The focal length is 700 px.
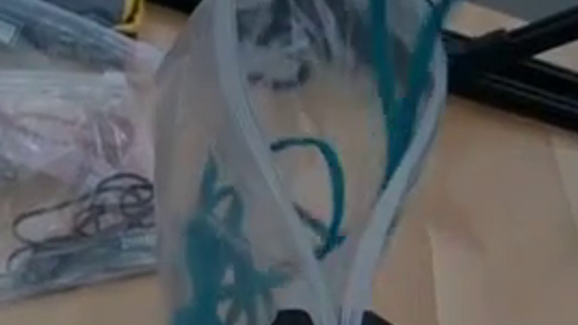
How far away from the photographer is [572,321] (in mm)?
474

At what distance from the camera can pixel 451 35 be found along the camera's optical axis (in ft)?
2.18

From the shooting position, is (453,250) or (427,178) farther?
(427,178)

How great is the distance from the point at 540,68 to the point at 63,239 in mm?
482

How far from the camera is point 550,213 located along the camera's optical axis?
0.56 m

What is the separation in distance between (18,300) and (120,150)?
123 millimetres

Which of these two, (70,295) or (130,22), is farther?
(130,22)

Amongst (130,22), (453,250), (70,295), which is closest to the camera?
(70,295)

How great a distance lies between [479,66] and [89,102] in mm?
344

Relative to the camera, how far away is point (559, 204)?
56.6cm

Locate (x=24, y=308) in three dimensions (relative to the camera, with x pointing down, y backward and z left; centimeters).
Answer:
(7.6, -35.7, 13.8)

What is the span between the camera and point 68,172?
41.8 cm

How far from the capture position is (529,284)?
487mm

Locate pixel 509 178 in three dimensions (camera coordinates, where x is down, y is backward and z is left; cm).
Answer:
(1.4, -57.2, -17.9)

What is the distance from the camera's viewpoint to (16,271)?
0.37 m

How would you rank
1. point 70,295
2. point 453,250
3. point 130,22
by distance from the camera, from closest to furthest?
point 70,295
point 453,250
point 130,22

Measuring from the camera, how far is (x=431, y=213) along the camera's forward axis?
51.1 centimetres

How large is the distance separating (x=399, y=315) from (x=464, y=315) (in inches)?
1.87

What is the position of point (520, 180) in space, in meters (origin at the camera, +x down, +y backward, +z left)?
(0.016, -0.574, -0.188)

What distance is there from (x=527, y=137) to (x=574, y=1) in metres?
2.40

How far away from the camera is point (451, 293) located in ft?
1.50

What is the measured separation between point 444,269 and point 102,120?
0.25 m
